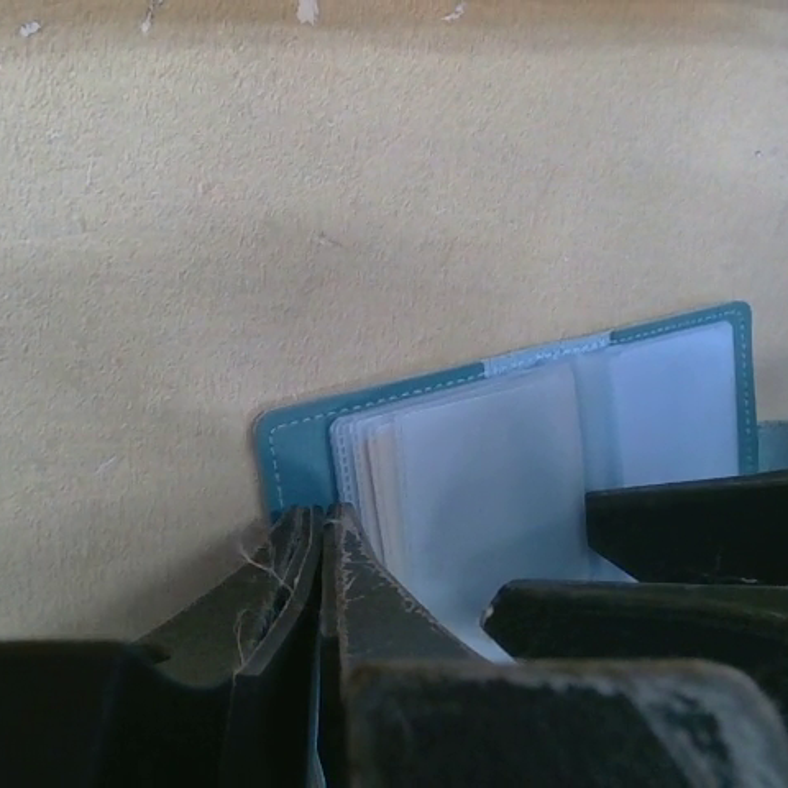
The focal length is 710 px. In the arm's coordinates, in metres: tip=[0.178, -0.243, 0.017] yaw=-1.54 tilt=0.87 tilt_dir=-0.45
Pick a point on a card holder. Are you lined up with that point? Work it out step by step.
Card holder: pixel (549, 430)
Spot straight below the gripper: (307, 511)
Offset right in the picture: about 0.066 m
Offset up in the picture: about 0.015 m
Picture right, in the arm's axes = (cos(yaw), sin(yaw)) = (cos(-1.54), sin(-1.54)) = (0.031, -1.000)
Picture up, in the arm's axes = (-sin(yaw), cos(yaw)) = (1.000, 0.031)
Move = offset right * picture right + offset up * picture up = 0.066 * (0.031, -1.000) + 0.015 * (1.000, 0.031) = (0.017, -0.066) m
New position = tip + move = (0.178, -0.243) + (0.017, -0.066) = (0.195, -0.309) m
Distance to move = sqrt(0.017^2 + (-0.066)^2) = 0.068 m
Lined up (within 0.02 m)? 0.068 >= 0.02, so no
